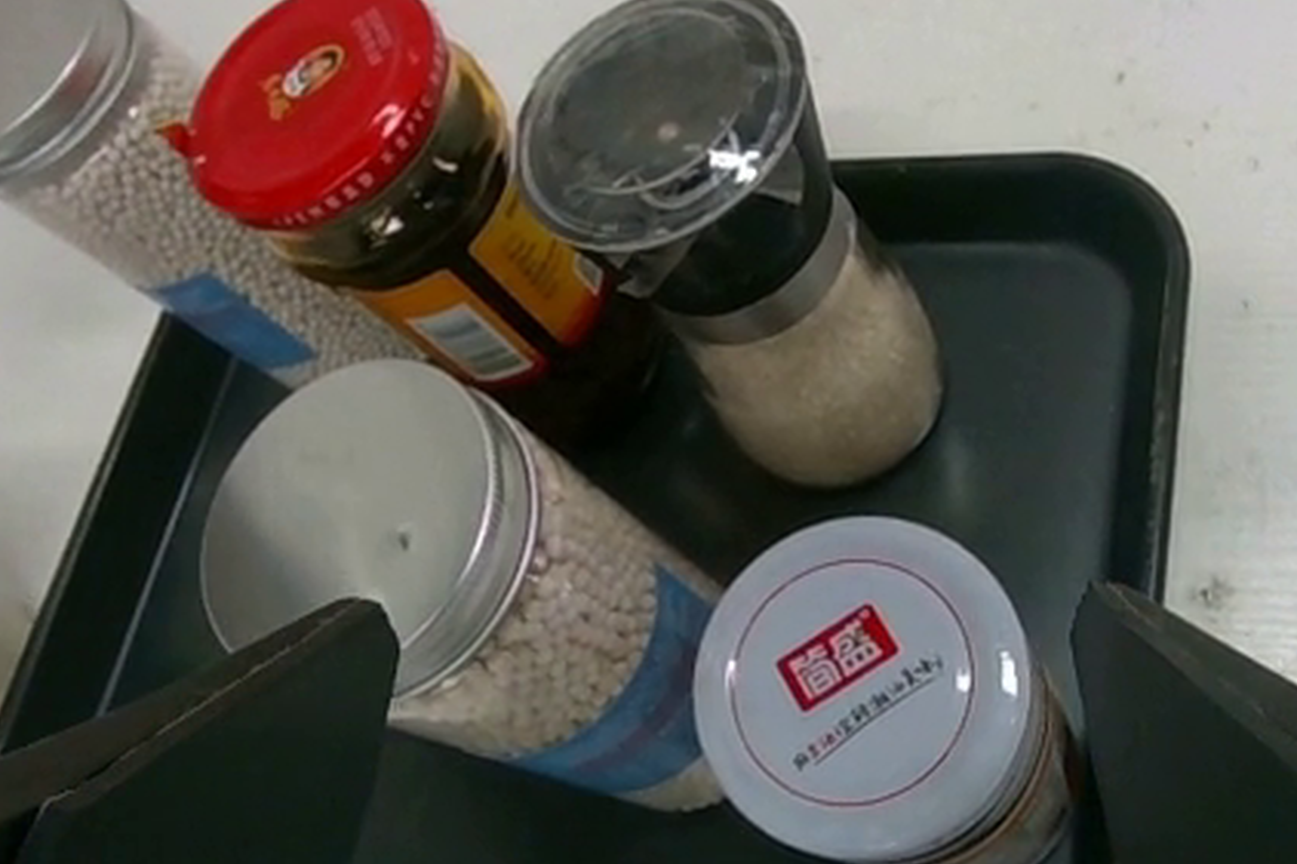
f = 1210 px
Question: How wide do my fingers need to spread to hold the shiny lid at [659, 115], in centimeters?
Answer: about 6.1 cm

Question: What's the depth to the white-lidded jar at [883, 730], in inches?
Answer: about 8.3 in

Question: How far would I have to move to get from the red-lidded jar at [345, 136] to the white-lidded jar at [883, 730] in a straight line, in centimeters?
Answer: about 16.5 cm

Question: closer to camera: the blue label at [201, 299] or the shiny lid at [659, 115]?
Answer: the shiny lid

